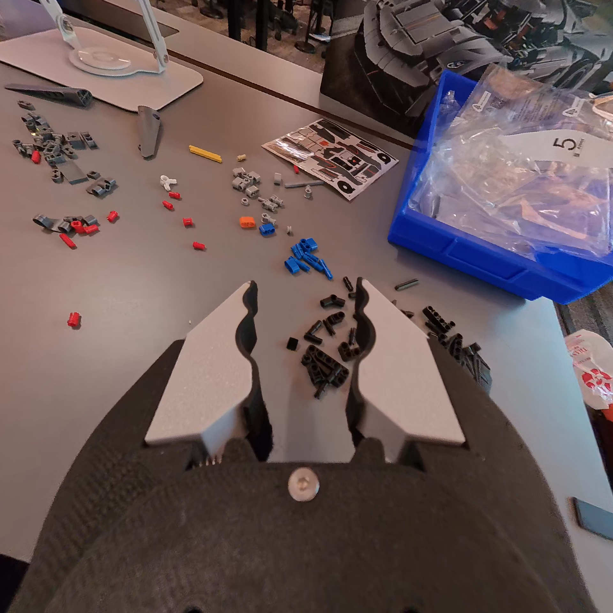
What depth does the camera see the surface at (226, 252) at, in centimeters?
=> 25.2 cm
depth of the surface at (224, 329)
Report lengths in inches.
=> 3.7 in
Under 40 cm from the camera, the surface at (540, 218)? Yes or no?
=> yes
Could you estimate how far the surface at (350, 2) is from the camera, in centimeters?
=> 38.8 cm
